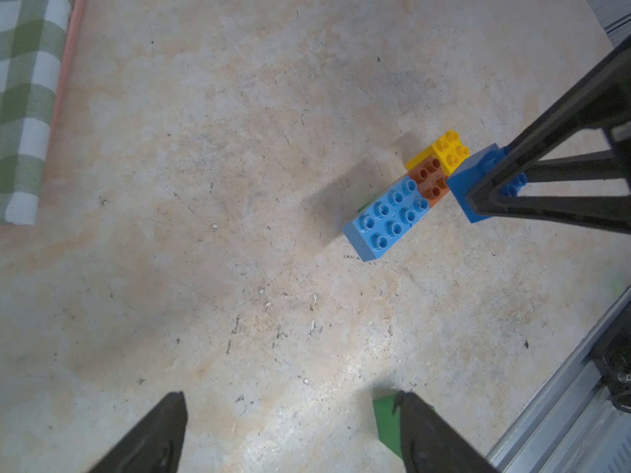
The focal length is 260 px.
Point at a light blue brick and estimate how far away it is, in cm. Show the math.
Pixel: (394, 212)
Opposite edges: (354, 247), (419, 192)
Span in the image = √((419 - 354)² + (247 - 192)²) = 85 px
True span ≈ 6.6 cm
Depth = focal length × true span / span in the image = 260 × 6.6 / 85 = 20.2 cm
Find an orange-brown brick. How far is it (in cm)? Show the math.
Pixel: (428, 174)
Opposite edges: (418, 189), (444, 172)
Span in the image = √((444 - 418)² + (189 - 172)²) = 31 px
True span ≈ 2.6 cm
Depth = focal length × true span / span in the image = 260 × 2.6 / 31 = 21.8 cm
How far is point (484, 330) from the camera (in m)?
0.269
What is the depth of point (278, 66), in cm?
25.6
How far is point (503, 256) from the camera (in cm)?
29.2
